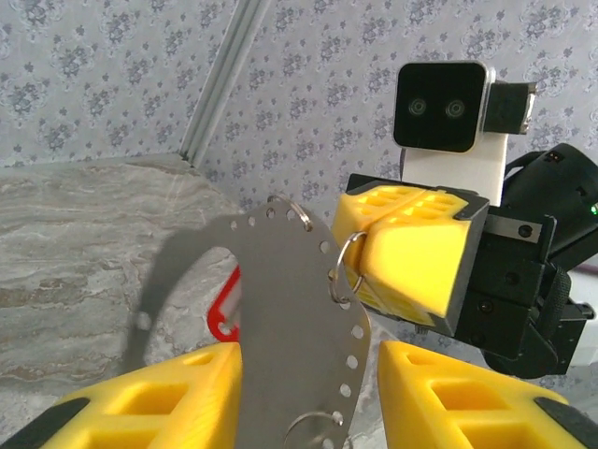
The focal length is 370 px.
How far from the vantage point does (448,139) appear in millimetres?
181

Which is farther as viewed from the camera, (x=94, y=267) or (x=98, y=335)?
(x=94, y=267)

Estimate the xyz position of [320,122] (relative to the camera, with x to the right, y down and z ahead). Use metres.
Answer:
(0.035, -0.210, 0.749)

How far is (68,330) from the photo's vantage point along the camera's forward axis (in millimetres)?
393

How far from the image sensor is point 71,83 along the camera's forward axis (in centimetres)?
56.0

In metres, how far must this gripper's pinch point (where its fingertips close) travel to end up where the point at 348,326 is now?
0.026

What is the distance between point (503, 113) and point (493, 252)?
6.5cm

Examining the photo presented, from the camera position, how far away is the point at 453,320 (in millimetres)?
139

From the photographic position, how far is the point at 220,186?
89.5cm

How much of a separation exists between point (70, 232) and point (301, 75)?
50.8cm

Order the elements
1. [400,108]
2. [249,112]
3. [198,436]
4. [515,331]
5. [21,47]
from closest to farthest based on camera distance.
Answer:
[198,436]
[515,331]
[400,108]
[21,47]
[249,112]

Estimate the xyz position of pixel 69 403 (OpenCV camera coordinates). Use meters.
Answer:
(-0.041, 0.031, 0.064)

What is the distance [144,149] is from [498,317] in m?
0.776

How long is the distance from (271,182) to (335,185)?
155 mm

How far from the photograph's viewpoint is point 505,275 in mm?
165

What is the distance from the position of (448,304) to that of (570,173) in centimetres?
15.1

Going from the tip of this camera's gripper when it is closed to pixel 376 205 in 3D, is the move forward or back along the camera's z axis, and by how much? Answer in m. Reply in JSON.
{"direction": "forward", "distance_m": 0.052}

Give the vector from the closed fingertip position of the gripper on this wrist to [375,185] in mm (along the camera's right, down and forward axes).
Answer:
(31, -53, 72)

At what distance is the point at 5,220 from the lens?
46.2 centimetres

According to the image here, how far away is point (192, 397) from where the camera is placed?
0.215ft

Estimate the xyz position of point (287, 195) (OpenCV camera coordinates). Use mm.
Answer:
(-36, -67, 820)

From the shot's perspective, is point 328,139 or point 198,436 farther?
point 328,139

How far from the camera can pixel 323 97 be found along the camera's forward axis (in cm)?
73.3

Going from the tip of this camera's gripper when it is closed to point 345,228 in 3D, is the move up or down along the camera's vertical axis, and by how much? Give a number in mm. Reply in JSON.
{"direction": "up", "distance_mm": 34}

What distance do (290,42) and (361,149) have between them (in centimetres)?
26.0

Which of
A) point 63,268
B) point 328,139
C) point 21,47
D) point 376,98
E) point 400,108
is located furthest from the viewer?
point 328,139

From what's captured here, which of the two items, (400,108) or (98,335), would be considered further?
(98,335)
